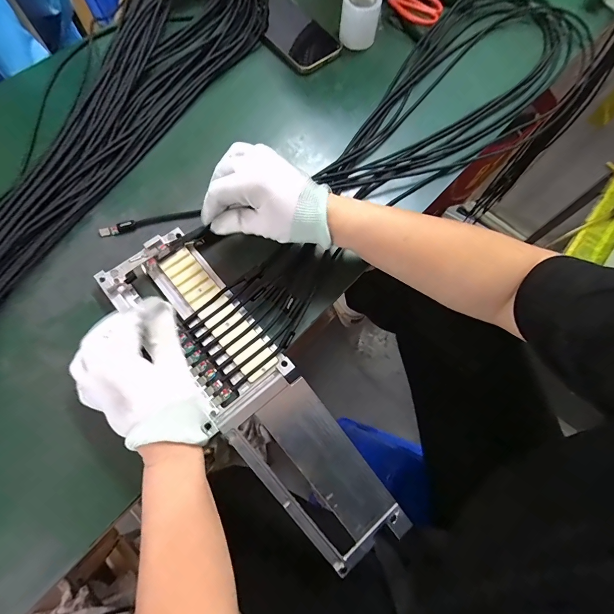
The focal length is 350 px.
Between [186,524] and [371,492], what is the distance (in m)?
0.19

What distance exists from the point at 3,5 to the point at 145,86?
21.0 cm

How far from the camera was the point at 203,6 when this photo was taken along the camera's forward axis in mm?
490

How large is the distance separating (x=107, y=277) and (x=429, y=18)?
561mm

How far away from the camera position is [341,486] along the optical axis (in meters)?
0.35

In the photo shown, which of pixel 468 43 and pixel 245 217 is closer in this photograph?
pixel 245 217

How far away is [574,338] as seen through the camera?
0.26 m

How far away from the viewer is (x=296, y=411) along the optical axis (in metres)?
0.33

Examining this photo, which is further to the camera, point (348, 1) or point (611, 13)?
point (611, 13)

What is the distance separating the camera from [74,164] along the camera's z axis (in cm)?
40.6

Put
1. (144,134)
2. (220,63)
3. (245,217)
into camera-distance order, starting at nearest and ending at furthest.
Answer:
(245,217) → (144,134) → (220,63)

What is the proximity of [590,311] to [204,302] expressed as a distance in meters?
0.33

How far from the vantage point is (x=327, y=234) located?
315 mm

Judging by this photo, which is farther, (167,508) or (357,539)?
(357,539)

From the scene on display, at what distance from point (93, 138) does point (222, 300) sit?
263 mm

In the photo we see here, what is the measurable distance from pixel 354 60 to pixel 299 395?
1.511ft

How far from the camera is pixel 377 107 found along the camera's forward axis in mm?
459

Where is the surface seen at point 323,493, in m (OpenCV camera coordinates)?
(0.016, 0.183, 0.342)

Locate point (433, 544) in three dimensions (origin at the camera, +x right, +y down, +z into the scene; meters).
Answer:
(0.140, 0.263, 0.385)

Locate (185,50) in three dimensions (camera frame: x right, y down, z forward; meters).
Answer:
(-0.165, -0.348, 0.473)

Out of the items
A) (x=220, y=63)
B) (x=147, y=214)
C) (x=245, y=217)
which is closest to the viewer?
(x=245, y=217)

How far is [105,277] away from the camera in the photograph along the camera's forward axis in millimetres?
356

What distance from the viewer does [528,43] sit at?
561 mm
